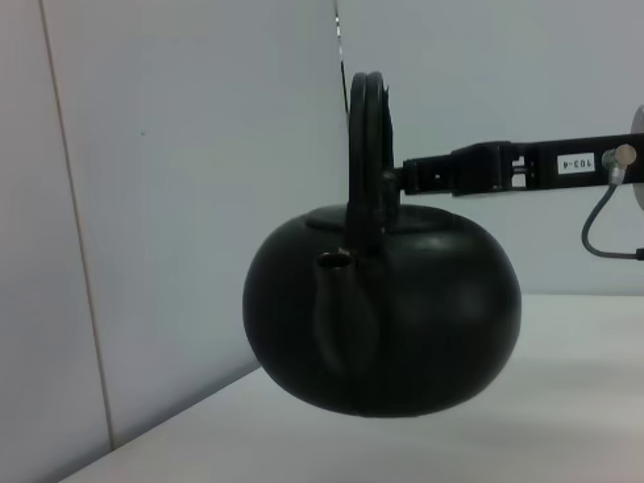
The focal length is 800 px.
The camera sees the surface at 406,21 at a depth of 82 cm.
The camera sees the surface at 290,54 at a depth of 77 cm.
The camera sees the surface at 59,277 at a depth of 53 cm.
The camera sees the surface at 215,241 at a depth of 67 cm.
The camera sees the surface at 306,46 at a depth of 80 cm.
The camera sees the surface at 447,149 at a depth of 83 cm.
The surface at 511,454 sits 47 cm from the camera.
